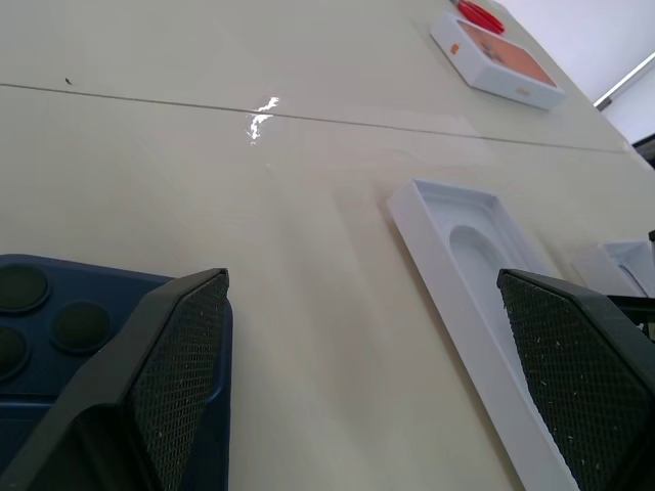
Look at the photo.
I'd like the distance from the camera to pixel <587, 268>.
Around 0.306 m

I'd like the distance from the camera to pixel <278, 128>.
Around 0.231 m

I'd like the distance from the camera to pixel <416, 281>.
Around 0.215 m

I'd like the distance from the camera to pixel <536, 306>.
Around 0.086 m

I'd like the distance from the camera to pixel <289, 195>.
Around 0.202 m

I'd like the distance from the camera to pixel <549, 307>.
Around 0.081 m

